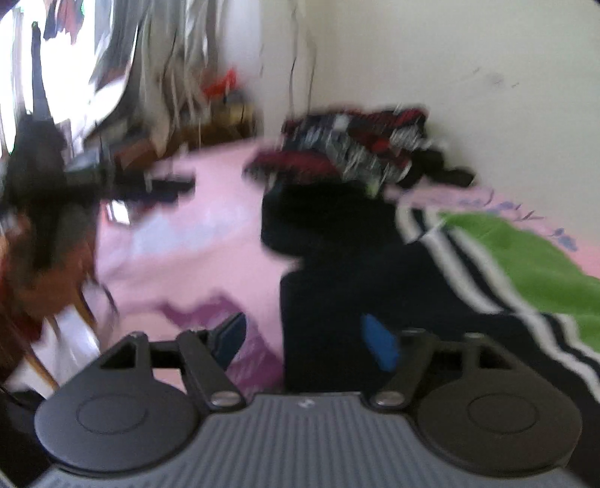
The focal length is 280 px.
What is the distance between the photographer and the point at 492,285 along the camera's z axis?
0.707 feet

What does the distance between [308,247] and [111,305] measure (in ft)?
0.665

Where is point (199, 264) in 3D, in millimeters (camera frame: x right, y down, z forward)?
(-109, 17, 264)

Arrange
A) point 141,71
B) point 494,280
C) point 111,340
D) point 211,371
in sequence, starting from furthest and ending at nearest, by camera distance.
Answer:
1. point 141,71
2. point 494,280
3. point 111,340
4. point 211,371

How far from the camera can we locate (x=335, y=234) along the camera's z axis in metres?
0.287

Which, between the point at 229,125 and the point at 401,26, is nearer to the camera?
the point at 401,26

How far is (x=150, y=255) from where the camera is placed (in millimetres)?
276

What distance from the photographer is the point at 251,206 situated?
359 mm

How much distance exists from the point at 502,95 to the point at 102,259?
0.649 metres

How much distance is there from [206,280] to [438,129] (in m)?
0.508

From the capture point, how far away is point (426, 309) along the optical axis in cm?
20.4

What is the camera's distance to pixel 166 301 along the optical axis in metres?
0.221

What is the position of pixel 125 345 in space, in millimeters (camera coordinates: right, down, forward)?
(-58, 31, 70)

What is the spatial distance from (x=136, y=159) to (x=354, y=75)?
2.180 feet

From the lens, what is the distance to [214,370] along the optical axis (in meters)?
0.064

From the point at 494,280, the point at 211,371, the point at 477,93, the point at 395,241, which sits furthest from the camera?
the point at 477,93

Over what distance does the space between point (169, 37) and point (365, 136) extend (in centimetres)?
68.9

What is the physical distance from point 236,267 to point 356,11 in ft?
2.210

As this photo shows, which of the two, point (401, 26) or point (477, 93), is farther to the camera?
point (401, 26)

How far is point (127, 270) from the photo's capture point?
0.254m

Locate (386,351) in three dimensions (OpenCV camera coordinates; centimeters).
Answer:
(3.0, 4.0, 10.0)

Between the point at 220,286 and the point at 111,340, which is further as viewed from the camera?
the point at 220,286

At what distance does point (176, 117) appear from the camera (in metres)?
0.687
